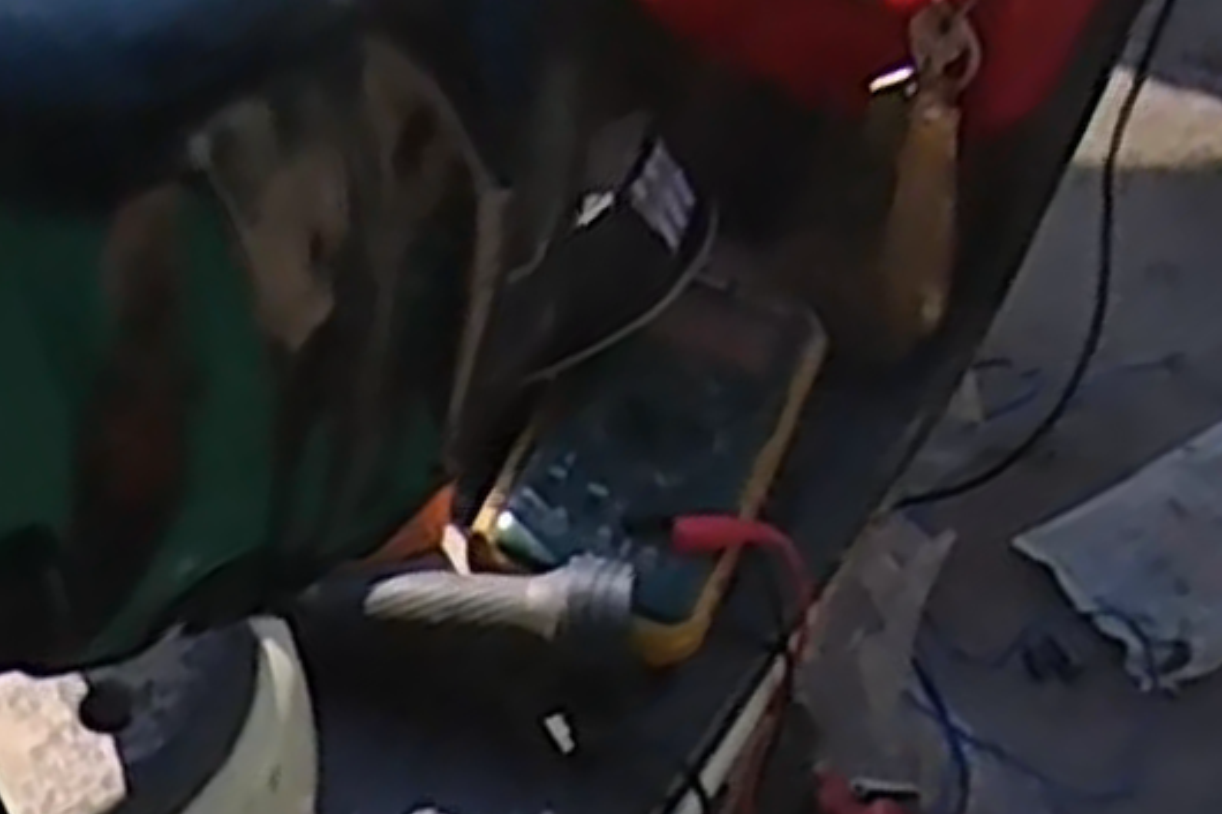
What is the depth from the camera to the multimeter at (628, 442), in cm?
68.9
